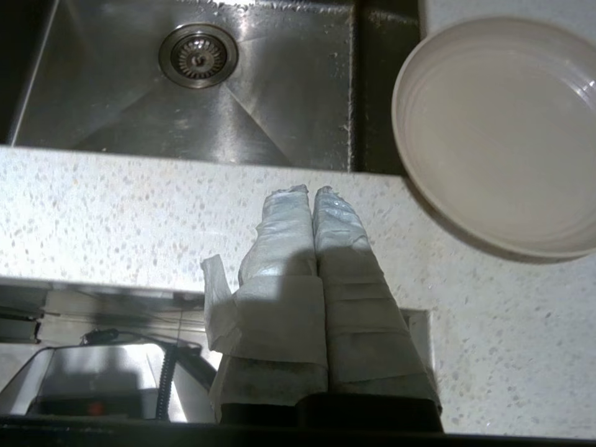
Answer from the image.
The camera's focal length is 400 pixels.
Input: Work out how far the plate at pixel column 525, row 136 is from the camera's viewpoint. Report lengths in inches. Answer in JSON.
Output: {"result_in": 12.6}
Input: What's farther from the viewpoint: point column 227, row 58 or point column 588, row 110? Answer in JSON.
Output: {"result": "point column 227, row 58"}
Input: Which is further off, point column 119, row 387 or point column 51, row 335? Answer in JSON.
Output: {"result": "point column 51, row 335"}
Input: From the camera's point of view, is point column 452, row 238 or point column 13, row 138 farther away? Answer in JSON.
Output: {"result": "point column 13, row 138"}
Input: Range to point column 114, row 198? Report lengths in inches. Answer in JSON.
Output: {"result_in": 11.2}
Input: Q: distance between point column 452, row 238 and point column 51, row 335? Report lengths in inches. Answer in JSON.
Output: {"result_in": 44.0}
